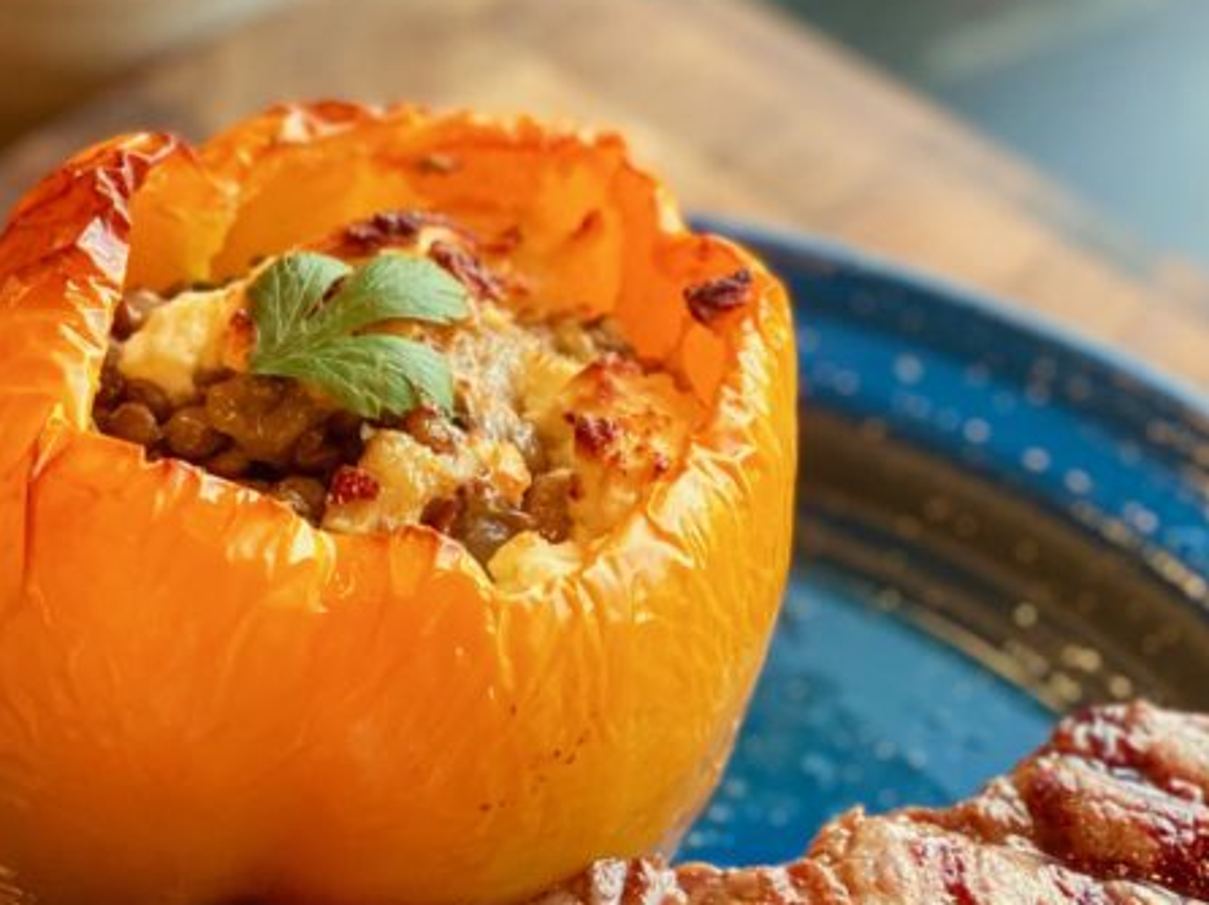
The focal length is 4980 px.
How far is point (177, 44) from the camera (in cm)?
75.9
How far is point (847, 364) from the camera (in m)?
0.663
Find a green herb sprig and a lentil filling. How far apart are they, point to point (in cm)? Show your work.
Green herb sprig: pixel (345, 331), depth ≈ 55.4 cm
Lentil filling: pixel (421, 461), depth ≈ 55.3 cm
Difference across the image ≈ 1.7 cm
Depth difference = 55.4 − 55.3 = 0.1 cm
Distance = √(difference across the image² + depth difference²) = √(1.7² + 0.1²) = 1.7 cm
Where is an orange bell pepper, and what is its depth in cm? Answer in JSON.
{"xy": [296, 643], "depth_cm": 53.8}
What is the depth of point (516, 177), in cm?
59.7
